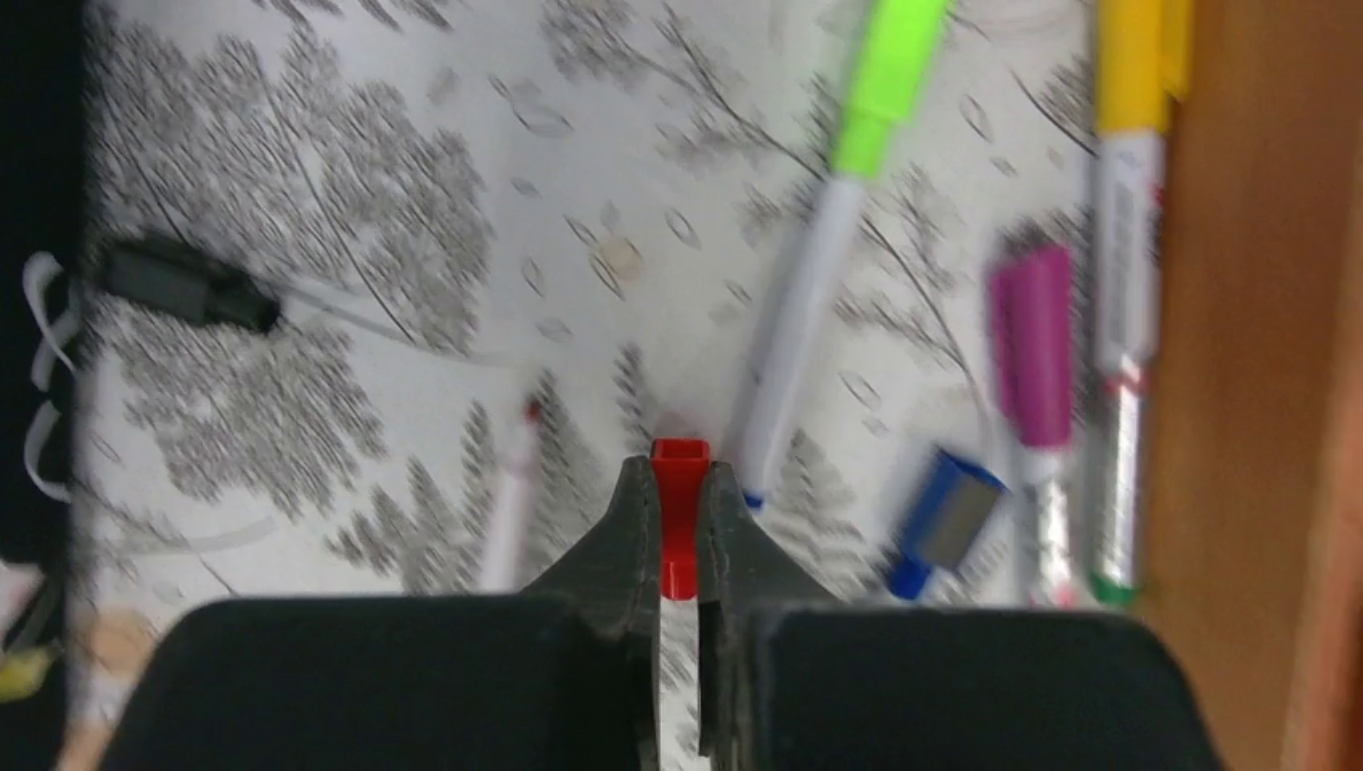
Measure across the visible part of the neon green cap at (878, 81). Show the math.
Real size ≈ 1.1 cm
Edge pixels: (856, 74), (915, 93)
Size in pixels = sqrt((915 - 856)^2 + (93 - 74)^2) = 62 px
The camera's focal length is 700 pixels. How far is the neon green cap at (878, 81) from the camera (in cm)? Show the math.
Distance = focal length * real size / size in pixels = 700 * 1.1 / 62 = 12.4 cm
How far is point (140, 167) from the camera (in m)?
0.147
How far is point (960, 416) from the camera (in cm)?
15.3
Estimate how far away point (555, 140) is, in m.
0.143
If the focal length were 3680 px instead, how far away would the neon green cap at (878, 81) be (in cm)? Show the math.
Distance = focal length * real size / size in pixels = 3680 * 1.1 / 62 = 65.3 cm
